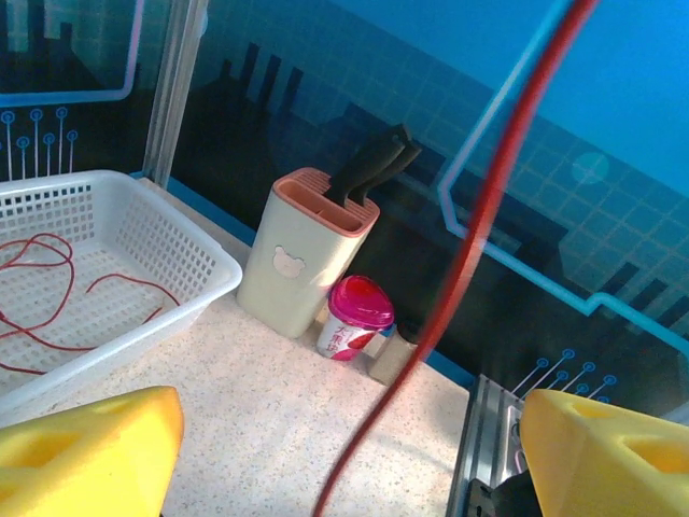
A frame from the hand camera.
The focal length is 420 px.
<question>Depth to the pink cup located at [356, 318], please. (in millimetres) Reply in plain English.</question>
<answer>The distance from the camera to the pink cup located at [356, 318] is 557 mm.</answer>
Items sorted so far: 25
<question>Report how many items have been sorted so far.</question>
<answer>25 items</answer>
<question>For this image, is the white basket located at [160, 281] less than 240 mm away from the camera?</question>
<answer>no</answer>
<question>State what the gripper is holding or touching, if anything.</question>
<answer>The gripper's jaws are open and it isn't holding anything.</answer>
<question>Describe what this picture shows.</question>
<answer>Open yellow gripper jaws face a speckled countertop with a white basket holding red cord, a cream knife block, and a white cup with a pink lid, while a blurry red cable hangs in front.</answer>
<question>Would you say the point at [180, 324] is behind the point at [688, 382], depth-wise, from the camera's view?</question>
<answer>no</answer>
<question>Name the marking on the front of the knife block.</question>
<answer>A bear face</answer>
